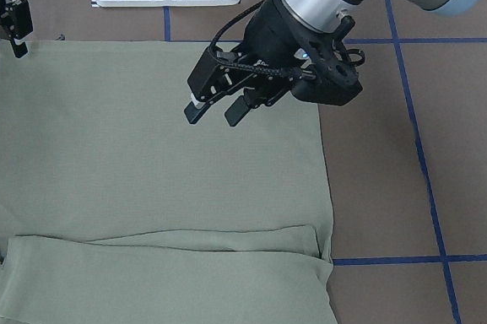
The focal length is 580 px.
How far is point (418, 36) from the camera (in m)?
1.03
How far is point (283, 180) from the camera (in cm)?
89.5
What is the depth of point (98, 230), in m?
0.84
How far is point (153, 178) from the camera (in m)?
0.89
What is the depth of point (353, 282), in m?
0.84
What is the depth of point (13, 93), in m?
0.93
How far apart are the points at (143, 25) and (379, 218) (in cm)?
51.3
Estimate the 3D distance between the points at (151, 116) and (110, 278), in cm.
27.4
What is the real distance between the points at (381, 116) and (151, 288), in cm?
47.1
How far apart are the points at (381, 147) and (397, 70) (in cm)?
16.1
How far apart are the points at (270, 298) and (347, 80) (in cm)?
35.5
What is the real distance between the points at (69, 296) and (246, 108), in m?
0.35
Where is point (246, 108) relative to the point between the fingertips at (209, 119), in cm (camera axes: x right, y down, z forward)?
4.5, -1.3, -0.6
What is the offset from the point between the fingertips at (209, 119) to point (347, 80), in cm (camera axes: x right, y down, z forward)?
13.5, -2.1, -14.1
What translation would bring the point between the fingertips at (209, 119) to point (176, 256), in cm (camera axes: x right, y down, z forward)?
-4.7, 18.1, 11.0
